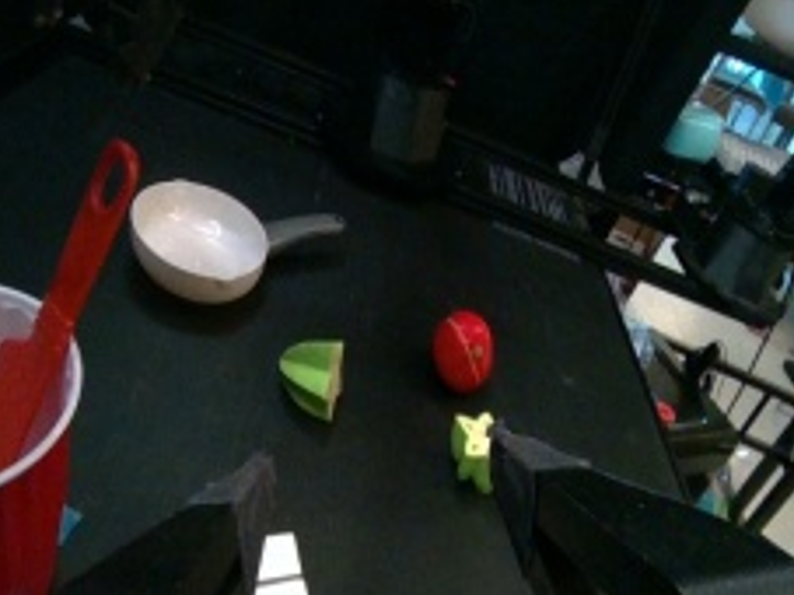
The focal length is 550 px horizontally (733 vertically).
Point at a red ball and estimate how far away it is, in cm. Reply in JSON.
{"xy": [463, 341], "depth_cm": 48.6}
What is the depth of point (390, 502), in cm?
41.9
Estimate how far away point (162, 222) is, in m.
0.517
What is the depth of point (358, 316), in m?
0.543
